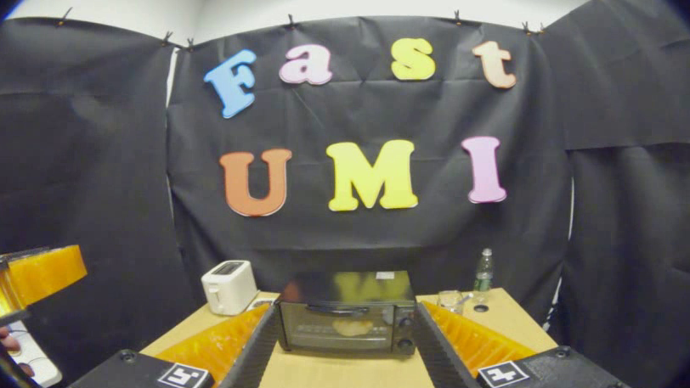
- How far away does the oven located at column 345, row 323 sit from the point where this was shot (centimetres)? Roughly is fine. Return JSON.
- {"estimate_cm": 57}
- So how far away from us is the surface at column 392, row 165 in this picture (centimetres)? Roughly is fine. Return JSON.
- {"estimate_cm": 109}
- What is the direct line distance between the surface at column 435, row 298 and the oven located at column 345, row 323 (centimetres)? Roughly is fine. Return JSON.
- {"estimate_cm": 45}
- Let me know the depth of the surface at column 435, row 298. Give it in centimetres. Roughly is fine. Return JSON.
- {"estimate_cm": 87}
